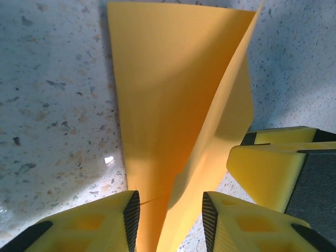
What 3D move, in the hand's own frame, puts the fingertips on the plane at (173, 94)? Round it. 0 centimetres right; 4 centimetres up; 4 centimetres forward
